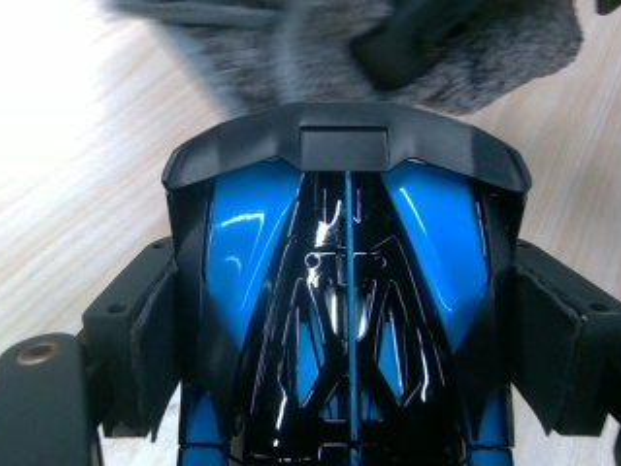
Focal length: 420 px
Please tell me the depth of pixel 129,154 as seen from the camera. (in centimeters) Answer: Around 19.9 centimeters.
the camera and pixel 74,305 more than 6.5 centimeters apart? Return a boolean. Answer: True
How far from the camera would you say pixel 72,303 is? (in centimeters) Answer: The camera is 16.0 centimeters from pixel 72,303.
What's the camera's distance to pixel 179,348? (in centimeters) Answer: Pixel 179,348 sits about 7.6 centimeters away.
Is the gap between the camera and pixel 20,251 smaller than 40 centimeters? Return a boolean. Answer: True
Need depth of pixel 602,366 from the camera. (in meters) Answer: Around 0.062 meters.
